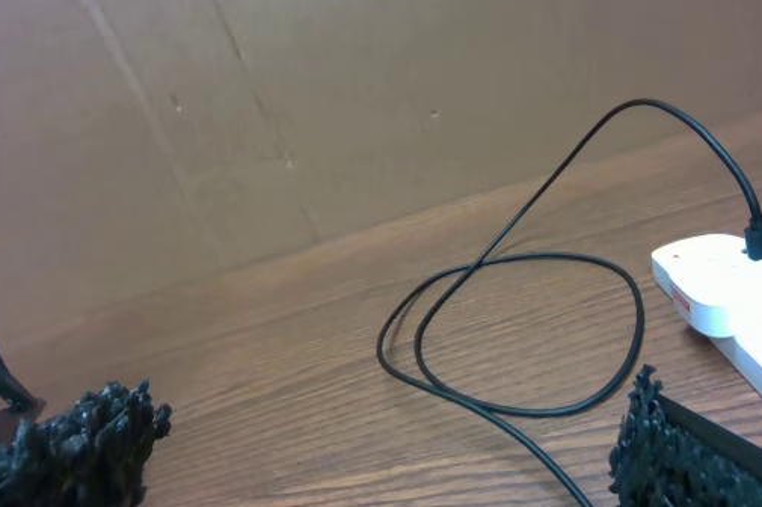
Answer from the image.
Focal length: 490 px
In the photo, the black plug at [761, 233] is found to the right of the gripper.
The range from the camera to the black plug at [761, 233] is 10.5 inches.
